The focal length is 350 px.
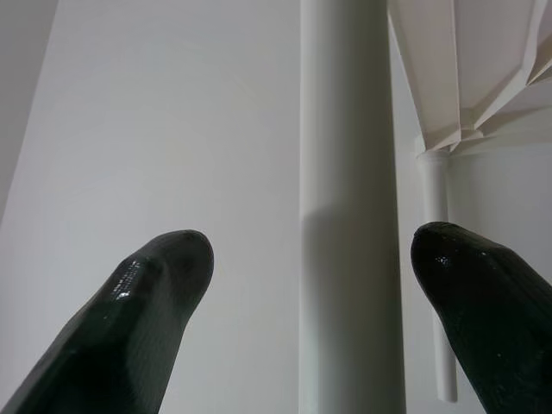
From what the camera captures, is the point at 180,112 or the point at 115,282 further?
the point at 180,112

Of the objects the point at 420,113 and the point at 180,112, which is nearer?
the point at 420,113

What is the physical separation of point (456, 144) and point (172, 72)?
0.590 m

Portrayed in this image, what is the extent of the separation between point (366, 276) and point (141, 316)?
0.180 ft

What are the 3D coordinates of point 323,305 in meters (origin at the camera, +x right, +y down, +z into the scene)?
(0.012, 0.026, 0.091)

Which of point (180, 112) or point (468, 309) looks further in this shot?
point (180, 112)

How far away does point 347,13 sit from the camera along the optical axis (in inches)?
4.06

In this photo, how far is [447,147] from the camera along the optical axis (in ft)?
1.722

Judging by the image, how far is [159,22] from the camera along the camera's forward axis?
0.789 meters

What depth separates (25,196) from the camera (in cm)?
83.4

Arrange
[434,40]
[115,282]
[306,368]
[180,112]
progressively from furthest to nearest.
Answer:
[180,112], [434,40], [306,368], [115,282]

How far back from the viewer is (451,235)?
3.28 inches

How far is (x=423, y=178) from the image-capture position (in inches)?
21.52

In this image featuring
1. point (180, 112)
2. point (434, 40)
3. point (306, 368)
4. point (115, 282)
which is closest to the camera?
point (115, 282)

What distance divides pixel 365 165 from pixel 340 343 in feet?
0.154

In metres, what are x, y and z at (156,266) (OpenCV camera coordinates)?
(-0.025, 0.012, 0.072)

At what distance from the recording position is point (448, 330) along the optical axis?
0.273ft

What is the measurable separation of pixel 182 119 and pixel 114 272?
726 mm

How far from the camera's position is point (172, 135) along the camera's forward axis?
2.455 feet

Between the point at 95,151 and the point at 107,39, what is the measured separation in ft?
0.883

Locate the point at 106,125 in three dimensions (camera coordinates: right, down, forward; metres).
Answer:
(-0.385, -0.184, 0.792)

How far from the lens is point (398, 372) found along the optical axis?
88mm

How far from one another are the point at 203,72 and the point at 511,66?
56.9 centimetres
